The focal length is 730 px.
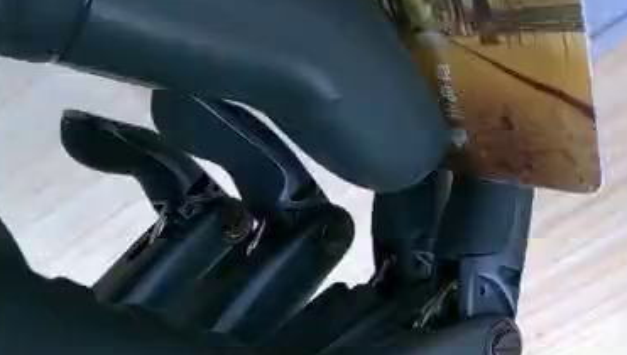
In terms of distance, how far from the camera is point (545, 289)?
0.733ft

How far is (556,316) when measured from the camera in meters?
0.232

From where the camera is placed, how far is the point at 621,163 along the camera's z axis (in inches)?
7.51

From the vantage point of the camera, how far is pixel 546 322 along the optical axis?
23.4 centimetres

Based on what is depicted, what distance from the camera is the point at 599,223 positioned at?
20.6 cm

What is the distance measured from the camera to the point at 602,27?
0.141 metres
